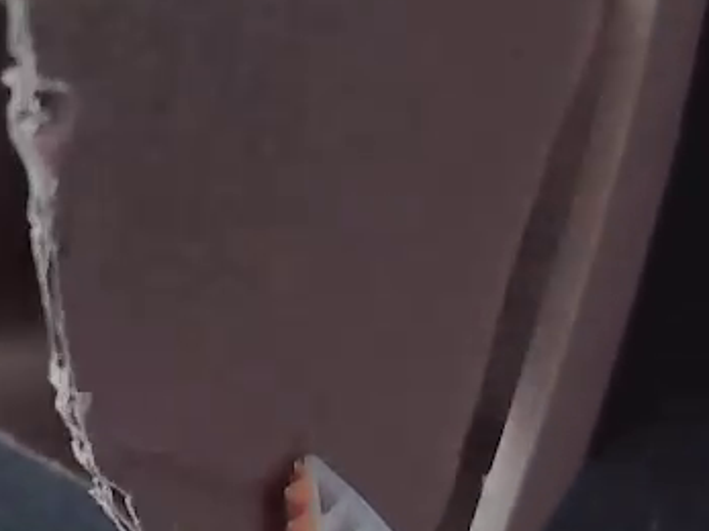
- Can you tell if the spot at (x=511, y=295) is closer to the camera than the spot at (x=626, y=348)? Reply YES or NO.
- YES.
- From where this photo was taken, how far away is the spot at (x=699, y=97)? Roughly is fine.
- 9 inches.
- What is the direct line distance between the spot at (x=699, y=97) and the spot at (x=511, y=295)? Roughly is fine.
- 4 inches.
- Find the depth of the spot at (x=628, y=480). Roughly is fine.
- 11 inches.
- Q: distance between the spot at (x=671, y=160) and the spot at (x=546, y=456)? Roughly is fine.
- 3 inches.
